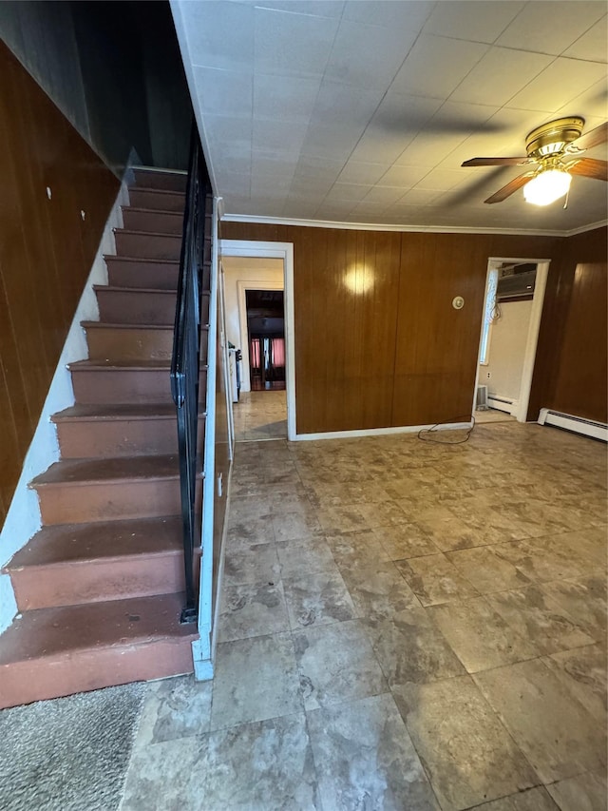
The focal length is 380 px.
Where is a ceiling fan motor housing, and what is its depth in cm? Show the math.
Position in the image: (553, 137)
Endpoints: (526, 151), (584, 122)
Size in pixels = sqrt((584 - 526)**2 + (151 - 122)**2) = 65 px
Real size ~ 29.0 cm
Depth = focal length * real size / size in pixels = 380 * 29.0 / 65 = 169.5 cm
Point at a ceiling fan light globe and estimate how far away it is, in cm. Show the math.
Position in the image: (547, 187)
Endpoints: (524, 197), (571, 175)
Size in pixels = sqrt((571 - 524)**2 + (197 - 175)**2) = 52 px
Real size ~ 23.2 cm
Depth = focal length * real size / size in pixels = 380 * 23.2 / 52 = 169.5 cm
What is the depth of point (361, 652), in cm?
137.6
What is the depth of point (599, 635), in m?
1.426
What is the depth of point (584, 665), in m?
1.343
